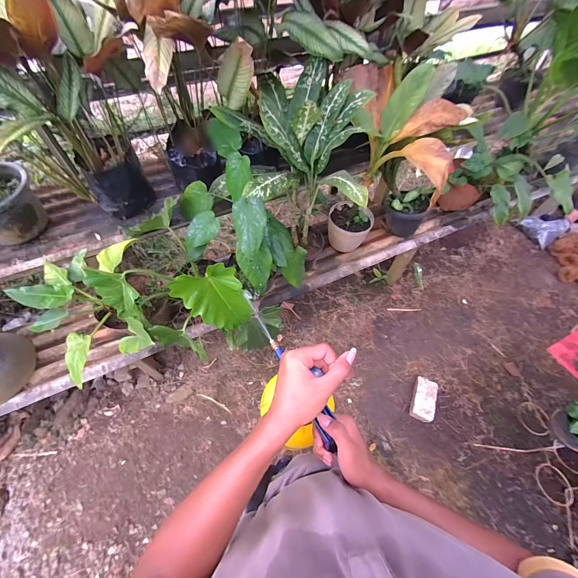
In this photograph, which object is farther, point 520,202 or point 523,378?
point 523,378

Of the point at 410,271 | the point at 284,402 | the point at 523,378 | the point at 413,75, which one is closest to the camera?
the point at 284,402

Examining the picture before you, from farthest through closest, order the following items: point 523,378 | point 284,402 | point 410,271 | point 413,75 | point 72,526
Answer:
point 410,271, point 523,378, point 72,526, point 413,75, point 284,402

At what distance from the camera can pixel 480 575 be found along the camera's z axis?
0.644ft

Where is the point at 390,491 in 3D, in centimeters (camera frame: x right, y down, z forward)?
(12.7, 25.4, 34.8)

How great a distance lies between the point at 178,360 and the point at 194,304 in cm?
88.1

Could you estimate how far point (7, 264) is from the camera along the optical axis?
3.470ft

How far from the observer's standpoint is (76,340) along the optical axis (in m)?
0.985

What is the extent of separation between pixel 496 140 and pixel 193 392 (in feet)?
7.416

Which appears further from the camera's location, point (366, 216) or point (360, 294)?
point (360, 294)

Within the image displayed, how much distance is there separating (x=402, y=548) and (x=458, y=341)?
1726mm

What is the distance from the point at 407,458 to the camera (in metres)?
1.288

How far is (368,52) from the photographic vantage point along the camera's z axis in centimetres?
88.7

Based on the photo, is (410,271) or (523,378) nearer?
(523,378)

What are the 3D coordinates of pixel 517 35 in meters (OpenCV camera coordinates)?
(1.315, -1.463, 1.598)

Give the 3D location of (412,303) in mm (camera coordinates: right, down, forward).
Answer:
(831, 97, 1862)

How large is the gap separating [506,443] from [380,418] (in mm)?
610

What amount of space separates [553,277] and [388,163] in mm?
1641

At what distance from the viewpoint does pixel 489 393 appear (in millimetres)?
1511

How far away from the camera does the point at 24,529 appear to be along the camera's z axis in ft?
3.869

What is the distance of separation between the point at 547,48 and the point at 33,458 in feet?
10.858

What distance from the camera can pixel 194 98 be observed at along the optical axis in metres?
1.057

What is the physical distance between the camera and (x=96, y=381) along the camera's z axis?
4.739ft
